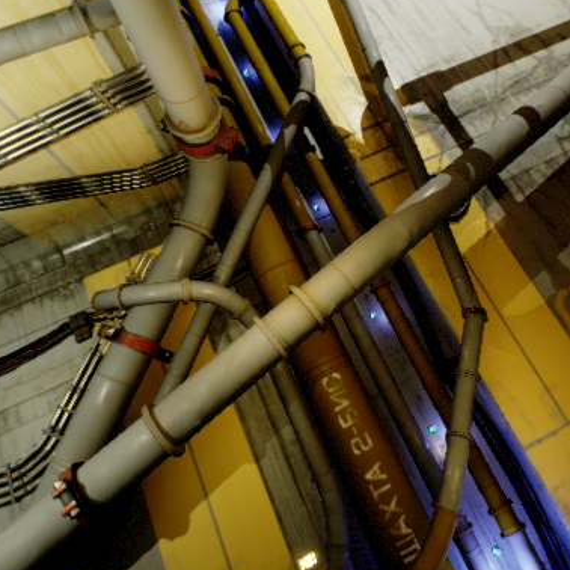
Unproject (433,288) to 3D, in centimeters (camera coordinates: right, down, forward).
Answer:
(207, 3, 657)

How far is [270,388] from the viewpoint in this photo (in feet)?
21.1

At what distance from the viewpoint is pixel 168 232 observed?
283 inches

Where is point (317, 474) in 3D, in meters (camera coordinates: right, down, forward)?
(0.40, 2.13, 5.86)

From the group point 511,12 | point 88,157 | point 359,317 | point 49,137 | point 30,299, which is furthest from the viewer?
point 511,12

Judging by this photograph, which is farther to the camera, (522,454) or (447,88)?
(447,88)

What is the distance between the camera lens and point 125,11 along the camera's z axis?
378 cm

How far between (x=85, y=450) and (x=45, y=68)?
3987 millimetres

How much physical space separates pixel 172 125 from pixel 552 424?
19.0 ft

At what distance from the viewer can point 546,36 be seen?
760cm

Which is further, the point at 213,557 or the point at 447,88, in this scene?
the point at 447,88

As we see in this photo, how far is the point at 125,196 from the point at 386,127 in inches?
161

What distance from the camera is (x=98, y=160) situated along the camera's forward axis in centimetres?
604

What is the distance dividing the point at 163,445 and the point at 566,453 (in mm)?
4659

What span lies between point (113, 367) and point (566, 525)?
18.1ft

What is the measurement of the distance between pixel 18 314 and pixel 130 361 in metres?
2.17

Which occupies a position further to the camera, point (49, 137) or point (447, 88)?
point (447, 88)

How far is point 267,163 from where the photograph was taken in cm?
692

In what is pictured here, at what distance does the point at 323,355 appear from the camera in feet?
20.4

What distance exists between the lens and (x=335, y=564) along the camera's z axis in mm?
5568

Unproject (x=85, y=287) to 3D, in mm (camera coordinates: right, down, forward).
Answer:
(-2747, -25, 7073)

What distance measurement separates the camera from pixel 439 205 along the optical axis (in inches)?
222

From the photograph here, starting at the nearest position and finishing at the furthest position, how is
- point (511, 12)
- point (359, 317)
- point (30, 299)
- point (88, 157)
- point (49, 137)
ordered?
1. point (49, 137)
2. point (88, 157)
3. point (359, 317)
4. point (30, 299)
5. point (511, 12)
